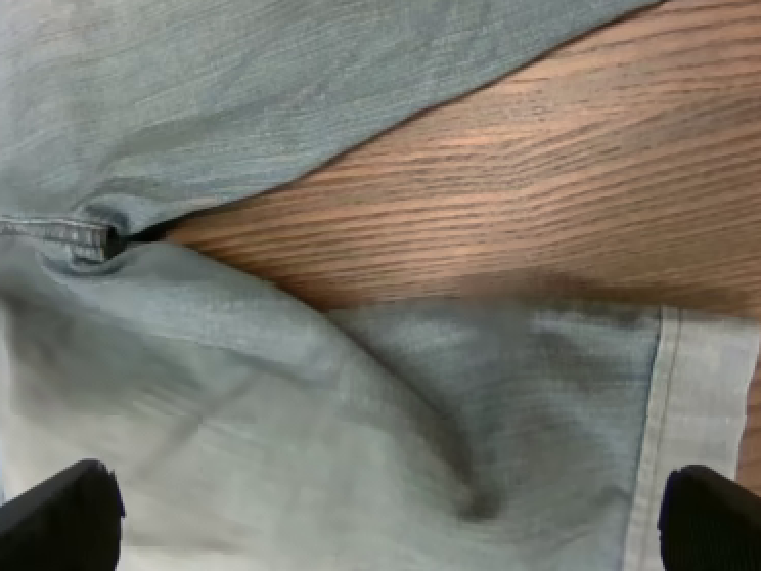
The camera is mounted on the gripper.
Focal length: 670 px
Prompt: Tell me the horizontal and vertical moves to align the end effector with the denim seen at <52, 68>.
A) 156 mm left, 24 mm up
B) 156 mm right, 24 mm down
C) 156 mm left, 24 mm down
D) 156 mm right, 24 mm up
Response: A

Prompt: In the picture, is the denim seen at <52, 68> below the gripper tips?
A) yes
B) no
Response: B

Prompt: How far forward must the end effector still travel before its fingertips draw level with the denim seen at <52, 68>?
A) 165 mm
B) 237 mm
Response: B

